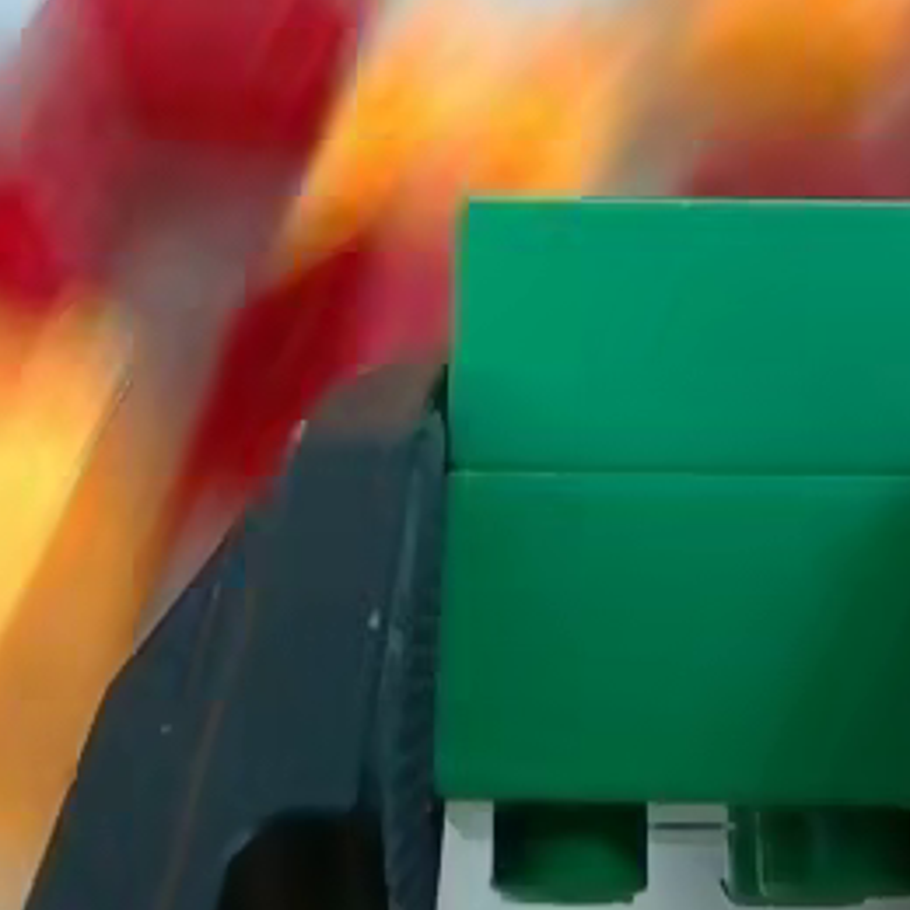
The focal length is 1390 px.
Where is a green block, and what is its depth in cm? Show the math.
Position in the image: (701, 572)
Edge pixels: (711, 802), (719, 203)
Span in the image = sqrt((719 - 711)^2 + (802 - 203)^2) = 599 px
True span: about 3.7 cm
Distance from the camera = focal length * true span / span in the image = 1390 * 3.7 / 599 = 8.6 cm
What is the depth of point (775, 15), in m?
0.18
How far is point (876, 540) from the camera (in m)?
0.08
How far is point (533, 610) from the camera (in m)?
0.08
